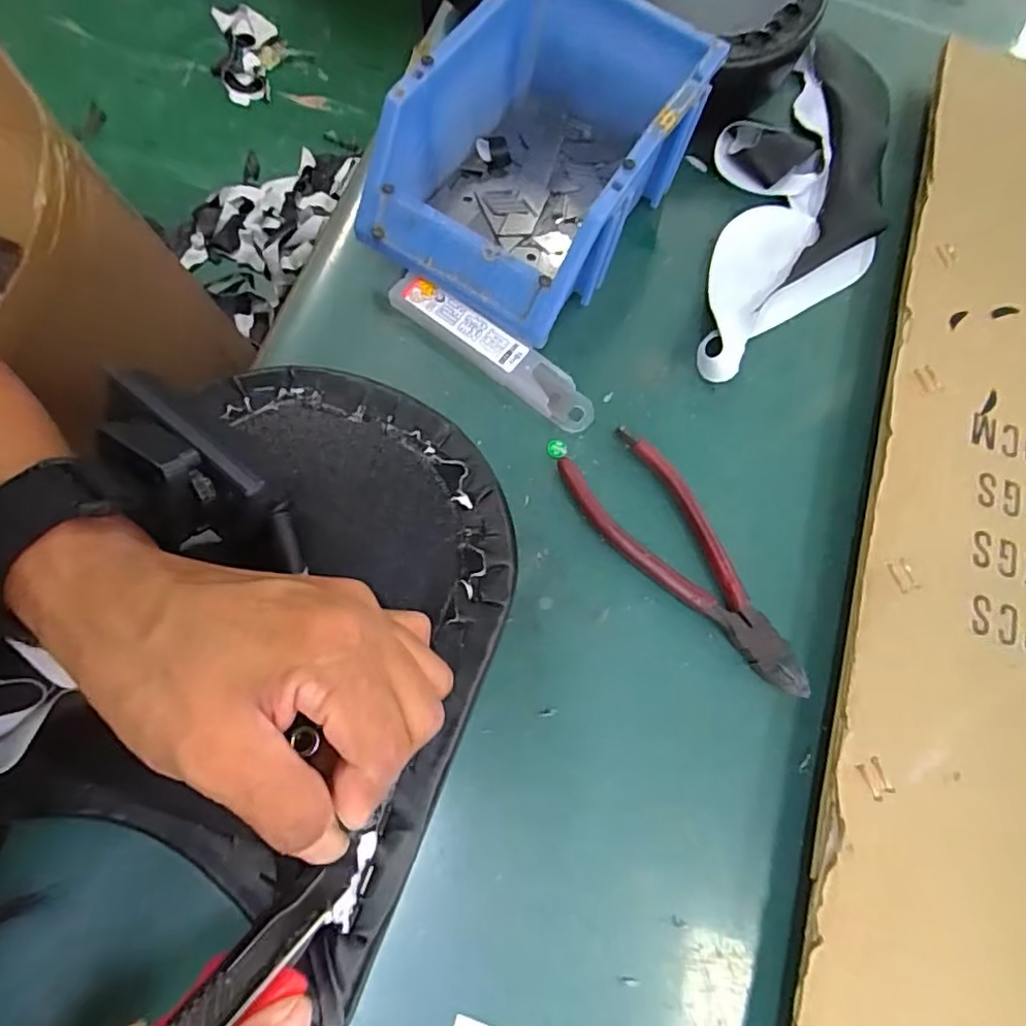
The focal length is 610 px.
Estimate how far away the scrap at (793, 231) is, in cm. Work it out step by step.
Edges: (835, 36), (710, 382)
Actual size across the view ≈ 22.6 cm
Size in the image = √((835 - 710)² + (382 - 36)²) = 368 px
Distance = focal length · actual size / size in the image = 610 · 22.6 / 368 = 37.5 cm
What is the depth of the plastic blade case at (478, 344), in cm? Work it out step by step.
Edges: (398, 280), (591, 422)
Actual size across the view ≈ 13.0 cm
Size in the image = √((591 - 398)² + (422 - 280)²) = 240 px
Distance = focal length · actual size / size in the image = 610 · 13.0 / 240 = 33.0 cm
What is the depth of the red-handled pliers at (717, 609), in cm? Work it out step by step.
Edges: (557, 442), (788, 694)
Actual size across the view ≈ 17.1 cm
Size in the image = √((788 - 557)² + (694 - 442)²) = 342 px
Distance = focal length · actual size / size in the image = 610 · 17.1 / 342 = 30.5 cm
